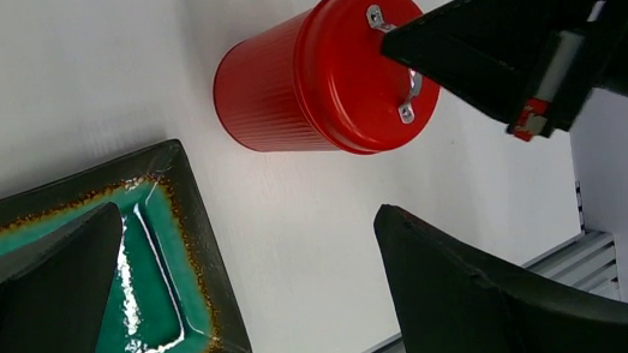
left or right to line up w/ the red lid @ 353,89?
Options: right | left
right
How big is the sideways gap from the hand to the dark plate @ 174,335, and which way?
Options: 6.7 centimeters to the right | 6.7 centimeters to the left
6.7 centimeters to the left
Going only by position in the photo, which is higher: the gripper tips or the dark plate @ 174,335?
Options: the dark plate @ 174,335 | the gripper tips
the gripper tips
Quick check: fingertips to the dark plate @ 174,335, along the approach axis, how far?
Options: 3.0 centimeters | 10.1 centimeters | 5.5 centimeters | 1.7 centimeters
5.5 centimeters
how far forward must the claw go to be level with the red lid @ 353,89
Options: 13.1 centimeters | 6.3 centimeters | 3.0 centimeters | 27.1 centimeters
13.1 centimeters
